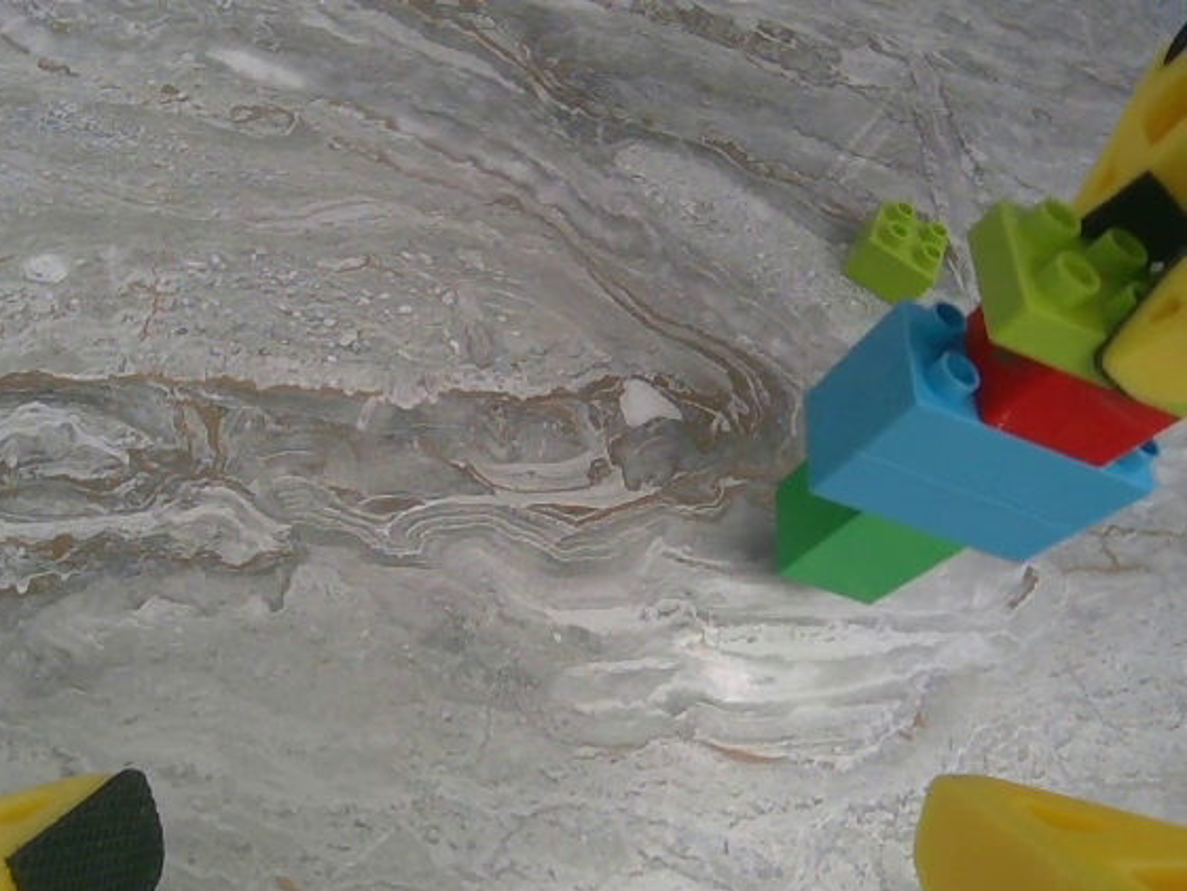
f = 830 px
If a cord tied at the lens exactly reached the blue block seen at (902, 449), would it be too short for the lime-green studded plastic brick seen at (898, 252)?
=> yes
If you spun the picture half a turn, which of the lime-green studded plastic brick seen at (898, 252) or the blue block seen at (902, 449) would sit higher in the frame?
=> the blue block
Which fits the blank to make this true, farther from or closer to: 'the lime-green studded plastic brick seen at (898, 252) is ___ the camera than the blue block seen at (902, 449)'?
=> farther from
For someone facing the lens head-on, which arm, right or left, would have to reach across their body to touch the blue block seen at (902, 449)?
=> right
